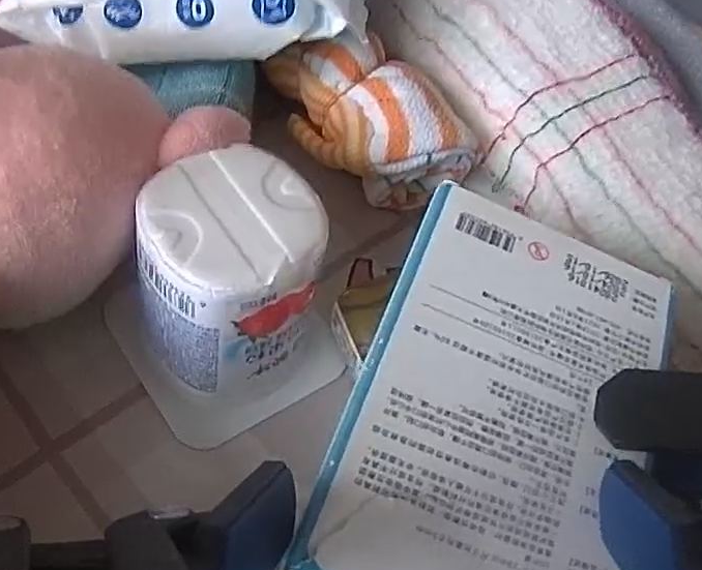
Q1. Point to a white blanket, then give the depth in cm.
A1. (546, 35), 28.4 centimetres

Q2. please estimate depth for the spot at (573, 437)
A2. 15.6 centimetres.

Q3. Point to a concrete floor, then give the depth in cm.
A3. No concrete floor in view, so I can't say.

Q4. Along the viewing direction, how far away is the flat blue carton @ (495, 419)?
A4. 15.5 centimetres.

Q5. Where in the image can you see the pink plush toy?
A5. (19, 181)

